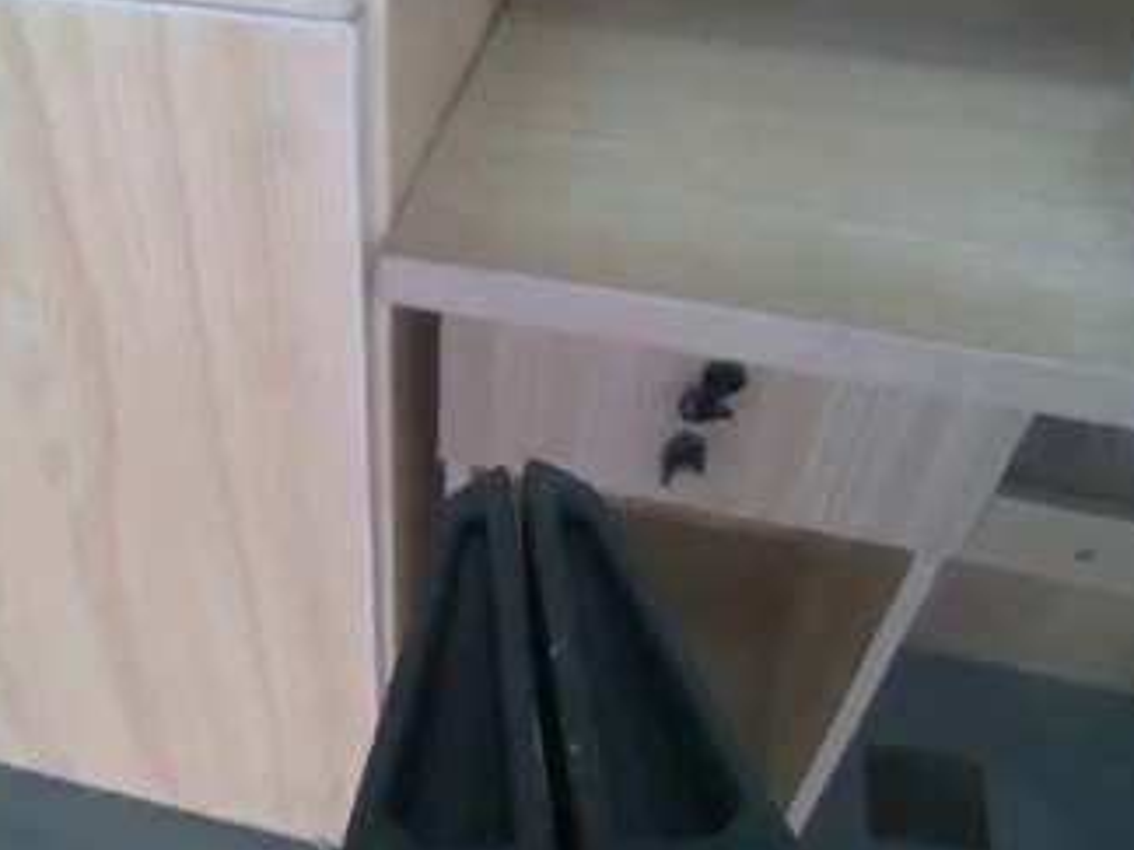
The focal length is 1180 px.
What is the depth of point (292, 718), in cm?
83.2
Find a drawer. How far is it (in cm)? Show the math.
Position in the image: (866, 463)
Opposite edges: (444, 390), (996, 486)
Size in the image = √((996 − 444)² + (486 − 390)²) = 560 px
Real size ≈ 26.6 cm
Depth = focal length × real size ÷ size in the image = 1180 × 26.6 ÷ 560 = 56.0 cm
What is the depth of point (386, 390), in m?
0.595
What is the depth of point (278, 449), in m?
0.635
